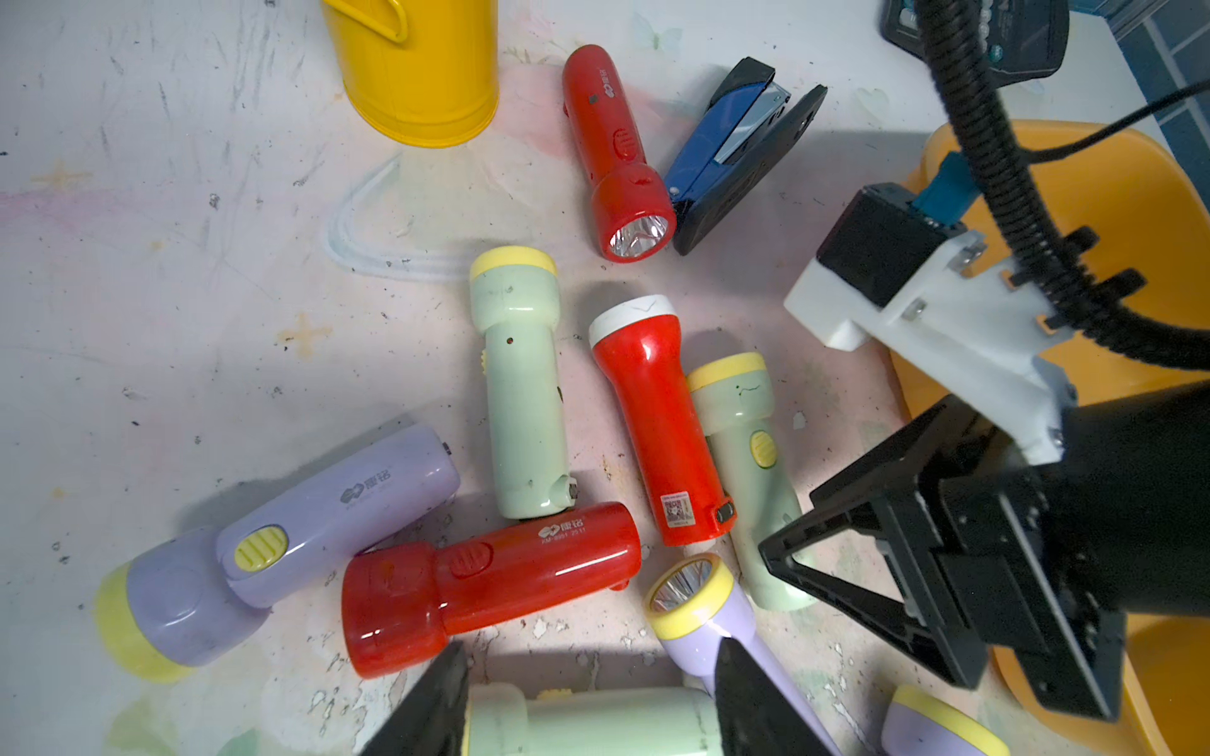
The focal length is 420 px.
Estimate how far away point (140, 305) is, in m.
0.20
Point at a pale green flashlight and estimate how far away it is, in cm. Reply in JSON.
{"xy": [514, 285], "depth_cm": 20.0}
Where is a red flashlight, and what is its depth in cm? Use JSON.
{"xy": [632, 206], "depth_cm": 23.0}
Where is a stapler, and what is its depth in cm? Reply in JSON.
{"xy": [745, 135], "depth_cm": 28.2}
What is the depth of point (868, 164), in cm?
33.9
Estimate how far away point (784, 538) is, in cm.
19.1
